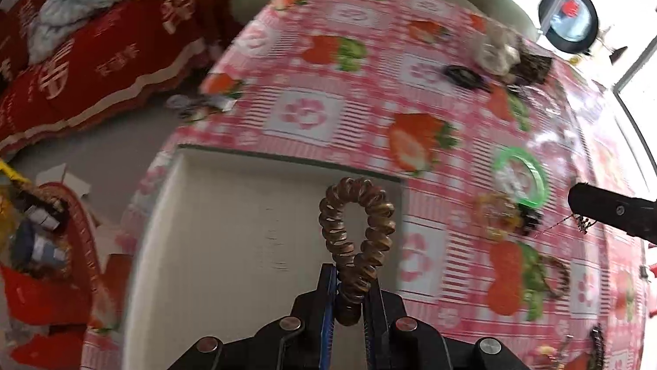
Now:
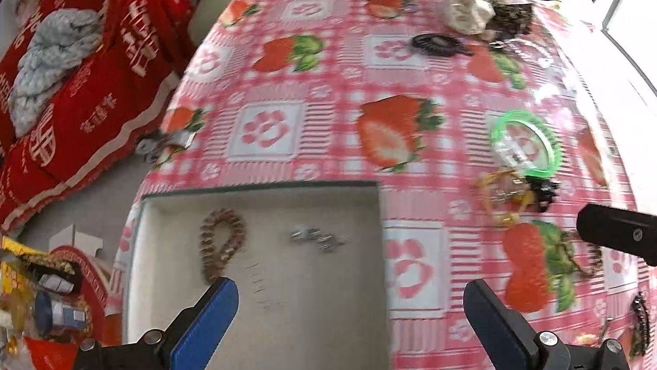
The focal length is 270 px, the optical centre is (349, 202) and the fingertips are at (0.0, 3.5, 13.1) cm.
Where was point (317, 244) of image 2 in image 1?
[336, 221]
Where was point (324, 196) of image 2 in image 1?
[351, 181]
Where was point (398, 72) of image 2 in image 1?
[426, 93]
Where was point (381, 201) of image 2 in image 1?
[397, 197]
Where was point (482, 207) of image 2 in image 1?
[478, 220]
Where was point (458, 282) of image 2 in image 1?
[449, 277]
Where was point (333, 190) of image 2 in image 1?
[361, 177]
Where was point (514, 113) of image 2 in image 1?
[517, 150]
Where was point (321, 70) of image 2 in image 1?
[361, 74]
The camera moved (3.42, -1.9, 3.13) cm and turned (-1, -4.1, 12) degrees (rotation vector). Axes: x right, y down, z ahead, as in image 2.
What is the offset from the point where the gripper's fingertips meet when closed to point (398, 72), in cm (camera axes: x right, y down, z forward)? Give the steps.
In image 1: (426, 93)
Lens distortion: too large to triangulate
Estimated depth ≈ 26.6 cm
Right of the camera ≈ 5.3 cm
Down from the camera ≈ -14.0 cm
Offset = (right, down, depth) − fingertips = (5.3, -14.0, 26.6) − (0.0, 3.5, 13.1) = (5.3, -17.5, 13.5) cm
Between the fingers? no
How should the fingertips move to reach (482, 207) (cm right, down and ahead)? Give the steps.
In image 1: (478, 220)
Lens distortion: small
Corrected for the turn = (478, 220) rotated by (1, 4.1, -12) degrees = (503, 186)
Parallax in x = 503 − 482 = 21 px
Pixels from centre = 503 − 349 = 154 px
Depth = (focal length × move right − pixels from centre × move ahead) / parallax = (270 × 3.42 − 154 × 3.13) / 21 = (923.4 − 482.02) / 21 = 441.38 / 21 = 21.0 cm
Right of the camera ≈ 11.3 cm
Down from the camera ≈ 0.4 cm
Offset = (right, down, depth) − fingertips = (11.3, 0.4, 21.0) − (0.0, 3.5, 13.1) = (11.3, -3.1, 7.9) cm
Between the fingers? no
